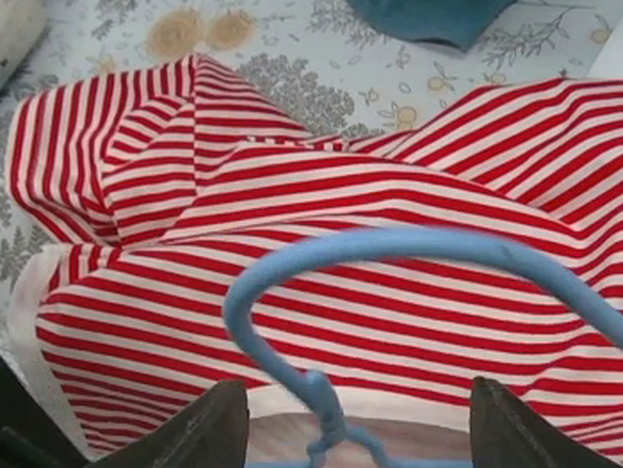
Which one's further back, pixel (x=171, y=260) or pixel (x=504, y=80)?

pixel (x=504, y=80)

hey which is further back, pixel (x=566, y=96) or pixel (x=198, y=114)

pixel (x=198, y=114)

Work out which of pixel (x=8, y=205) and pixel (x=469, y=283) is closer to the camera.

pixel (x=469, y=283)

